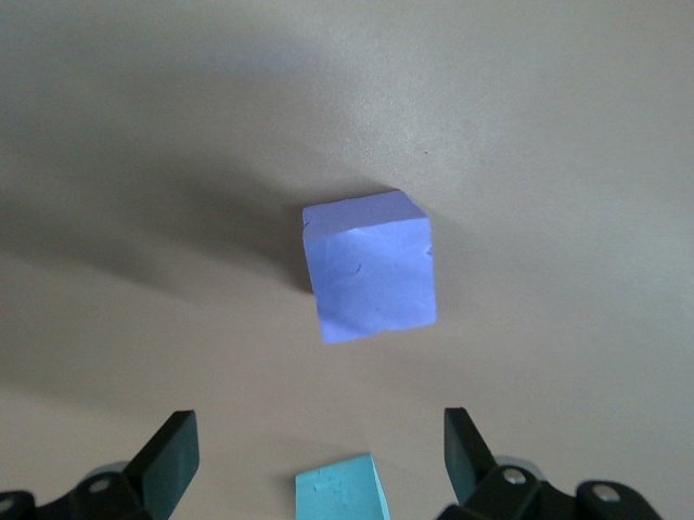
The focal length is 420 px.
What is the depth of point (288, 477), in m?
0.32
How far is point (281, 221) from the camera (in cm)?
24.7
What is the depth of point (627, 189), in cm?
26.6
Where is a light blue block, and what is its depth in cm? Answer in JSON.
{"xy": [367, 244], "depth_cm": 20.1}
